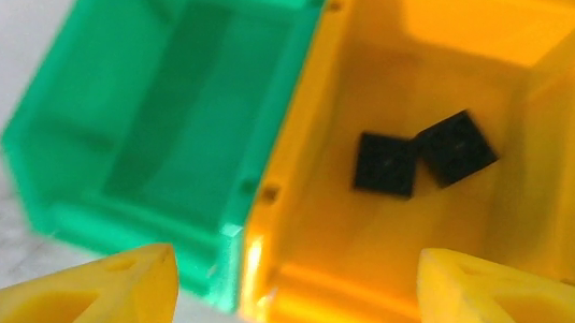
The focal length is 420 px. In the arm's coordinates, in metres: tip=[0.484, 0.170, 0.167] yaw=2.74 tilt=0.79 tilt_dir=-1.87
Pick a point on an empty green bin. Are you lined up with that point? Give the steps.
Empty green bin: pixel (166, 91)
Spot straight below the gripper: (325, 265)
Offset right in the picture ≈ -0.099 m
Offset up in the picture ≈ 0.103 m
Picture right, in the arm's axes = (cos(yaw), sin(yaw)) = (cos(2.74), sin(2.74)) = (-0.920, 0.391)
Picture up, in the arm's axes = (-sin(yaw), cos(yaw)) = (-0.391, -0.920)
Move = offset right × picture right + offset up × picture up = -0.099 × (-0.920, 0.391) + 0.103 × (-0.391, -0.920) = (0.051, -0.133) m
Target = tip + move = (0.484, 0.170) + (0.051, -0.133) = (0.535, 0.037) m
Distance to move = √(0.051² + (-0.133)²) = 0.142 m
Lined up (within 0.02 m)? 0.142 ≥ 0.02, so no
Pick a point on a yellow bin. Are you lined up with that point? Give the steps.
Yellow bin: pixel (554, 60)
Spot straight below the gripper: (325, 265)
Offset right in the picture ≈ 0.115 m
Offset up in the picture ≈ 0.095 m
Picture right, in the arm's axes = (cos(yaw), sin(yaw)) = (cos(2.74), sin(2.74)) = (-0.920, 0.391)
Picture up, in the arm's axes = (-sin(yaw), cos(yaw)) = (-0.391, -0.920)
Move = offset right × picture right + offset up × picture up = 0.115 × (-0.920, 0.391) + 0.095 × (-0.391, -0.920) = (-0.143, -0.042) m
Target = tip + move = (0.484, 0.170) + (-0.143, -0.042) = (0.341, 0.128) m
Distance to move = √((-0.143)² + (-0.042)²) = 0.149 m
Lined up (within 0.02 m)? 0.149 ≥ 0.02, so no
